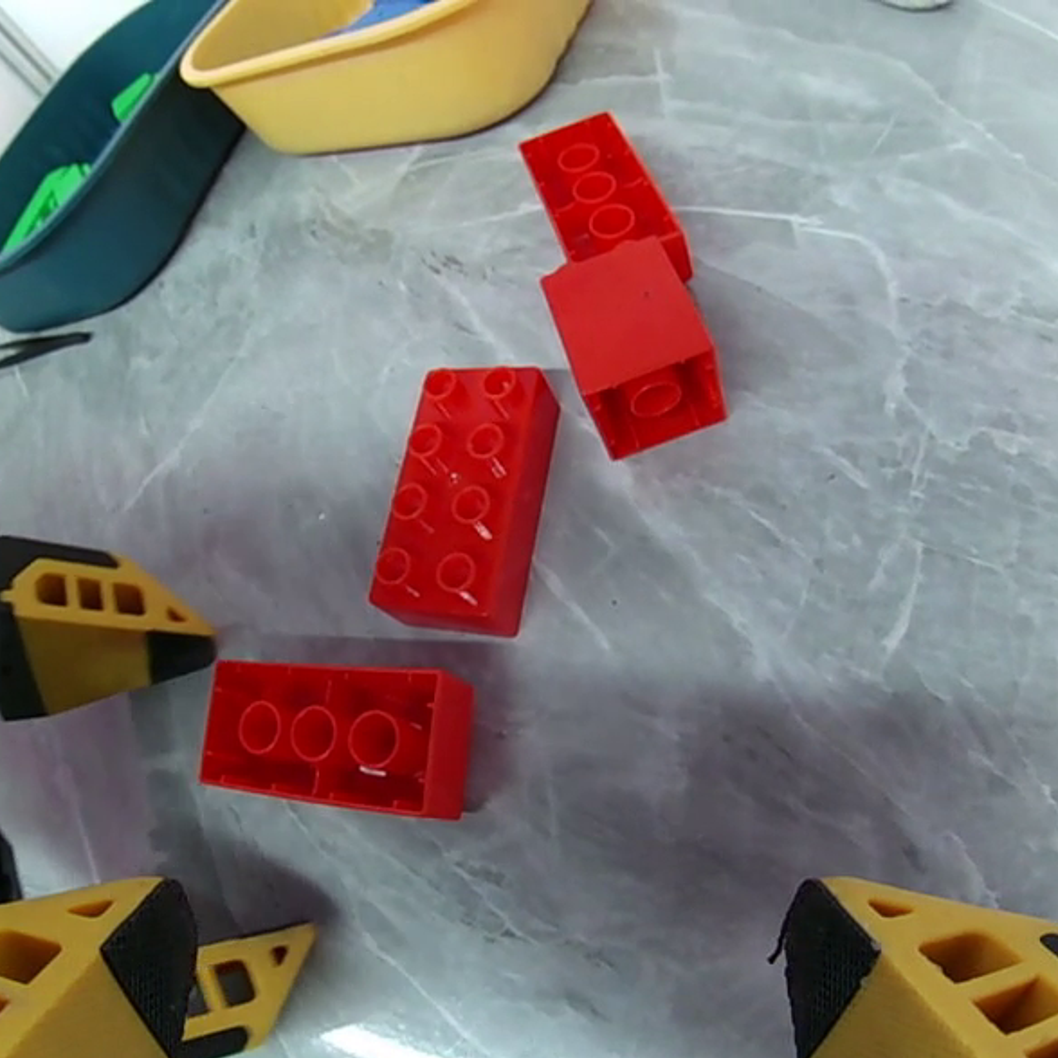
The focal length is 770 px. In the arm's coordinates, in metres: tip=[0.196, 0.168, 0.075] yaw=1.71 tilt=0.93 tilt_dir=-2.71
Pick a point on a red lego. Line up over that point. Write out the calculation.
Red lego: pixel (601, 195)
Where the gripper would land: (610, 898)
Error right in the image ≈ 0.016 m
Error up in the image ≈ 0.184 m
Image right, in the arm's axes = (cos(yaw), sin(yaw)) = (cos(1.71), sin(1.71)) = (-0.139, 0.990)
Image up, in the arm's axes = (-sin(yaw), cos(yaw)) = (-0.990, -0.139)
Move = error right × image right + error up × image up = 0.016 × (-0.139, 0.990) + 0.184 × (-0.990, -0.139) = (-0.184, -0.010) m
Target = tip + move = (0.196, 0.168) + (-0.184, -0.010) = (0.012, 0.158) m
Distance to move = √((-0.184)² + (-0.010)²) = 0.184 m
Lined up before moving (within 0.02 m)? 0.184 ≥ 0.02, so no
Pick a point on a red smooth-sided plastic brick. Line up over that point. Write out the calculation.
Red smooth-sided plastic brick: pixel (370, 739)
Where the gripper would land: (610, 898)
Error right in the image ≈ -0.048 m
Error up in the image ≈ 0.036 m
Image right, in the arm's axes = (cos(yaw), sin(yaw)) = (cos(1.71), sin(1.71)) = (-0.139, 0.990)
Image up, in the arm's axes = (-sin(yaw), cos(yaw)) = (-0.990, -0.139)
Move = error right × image right + error up × image up = -0.048 × (-0.139, 0.990) + 0.036 × (-0.990, -0.139) = (-0.029, -0.053) m
Target = tip + move = (0.196, 0.168) + (-0.029, -0.053) = (0.167, 0.115) m
Distance to move = √((-0.029)² + (-0.053)²) = 0.060 m
Lined up before moving (within 0.02 m)? 0.060 ≥ 0.02, so no
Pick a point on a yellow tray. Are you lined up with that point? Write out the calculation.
Yellow tray: pixel (446, 71)
Where the gripper would land: (610, 898)
Error right in the image ≈ -0.025 m
Error up in the image ≈ 0.246 m
Image right, in the arm's axes = (cos(yaw), sin(yaw)) = (cos(1.71), sin(1.71)) = (-0.139, 0.990)
Image up, in the arm's axes = (-sin(yaw), cos(yaw)) = (-0.990, -0.139)
Move = error right × image right + error up × image up = -0.025 × (-0.139, 0.990) + 0.246 × (-0.990, -0.139) = (-0.240, -0.059) m
Target = tip + move = (0.196, 0.168) + (-0.240, -0.059) = (-0.044, 0.109) m
Distance to move = √((-0.240)² + (-0.059)²) = 0.247 m
Lined up (within 0.02 m)? 0.247 ≥ 0.02, so no
